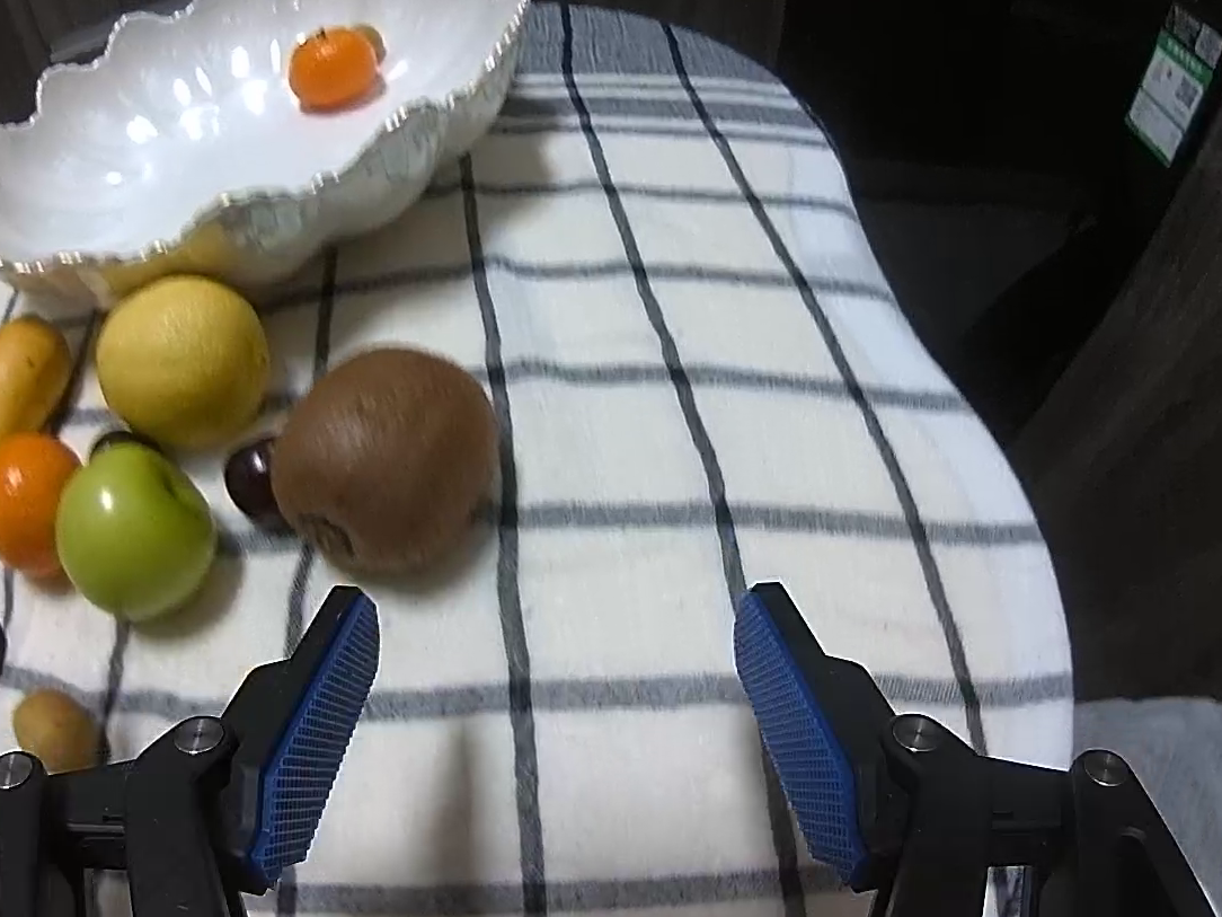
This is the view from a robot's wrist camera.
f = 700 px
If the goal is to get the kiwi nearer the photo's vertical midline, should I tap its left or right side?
left
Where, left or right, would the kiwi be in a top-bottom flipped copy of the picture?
left
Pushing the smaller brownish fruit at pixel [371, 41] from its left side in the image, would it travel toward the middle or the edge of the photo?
the middle
